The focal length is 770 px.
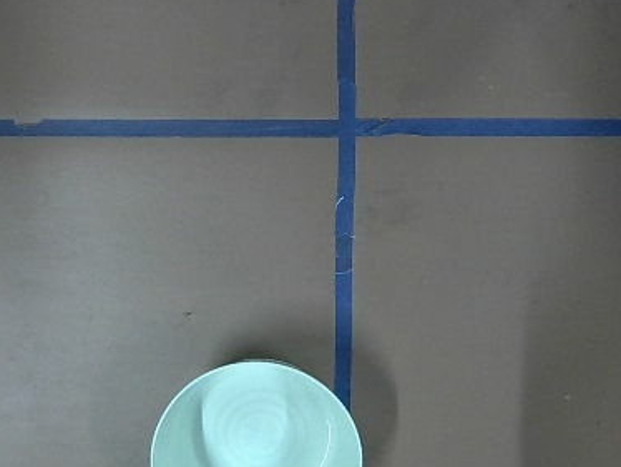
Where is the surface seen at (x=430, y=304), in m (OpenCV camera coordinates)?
(0.072, 0.043, 0.460)

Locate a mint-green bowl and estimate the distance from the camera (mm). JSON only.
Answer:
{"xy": [256, 461], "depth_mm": 473}

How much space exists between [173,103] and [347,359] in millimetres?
182

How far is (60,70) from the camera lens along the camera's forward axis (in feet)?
1.45

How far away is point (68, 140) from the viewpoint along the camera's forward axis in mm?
447

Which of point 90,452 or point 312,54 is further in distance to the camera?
point 90,452

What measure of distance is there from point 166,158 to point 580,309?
0.854ft

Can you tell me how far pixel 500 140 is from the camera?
44.9cm

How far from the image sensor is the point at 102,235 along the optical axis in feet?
1.49

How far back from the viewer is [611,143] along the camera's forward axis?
0.45 meters

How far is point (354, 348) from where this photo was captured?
0.46 metres

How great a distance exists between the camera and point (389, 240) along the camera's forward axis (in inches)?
17.93

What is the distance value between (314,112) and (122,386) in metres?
0.20

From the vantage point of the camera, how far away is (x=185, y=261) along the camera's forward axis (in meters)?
0.46

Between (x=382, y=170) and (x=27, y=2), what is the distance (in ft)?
0.72

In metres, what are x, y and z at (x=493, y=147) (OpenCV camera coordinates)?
(0.105, -0.049, 0.449)
